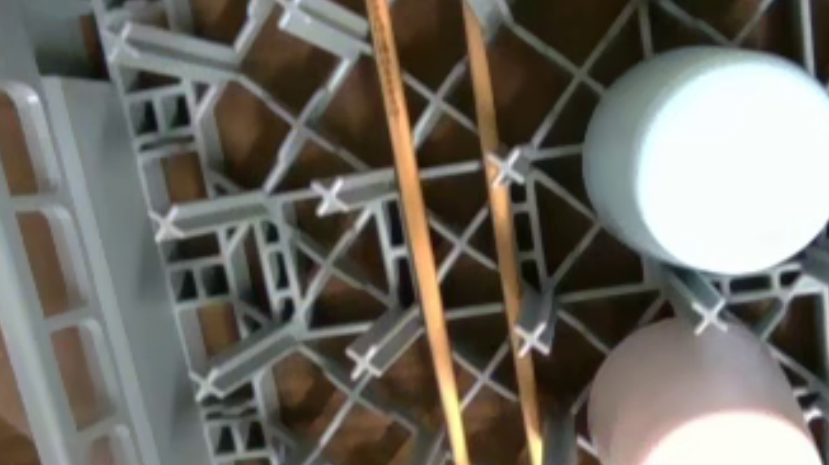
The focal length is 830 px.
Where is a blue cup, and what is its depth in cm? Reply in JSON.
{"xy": [715, 161], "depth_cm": 21.7}
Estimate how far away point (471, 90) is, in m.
0.308
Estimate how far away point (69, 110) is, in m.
0.286
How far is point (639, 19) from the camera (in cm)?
29.8
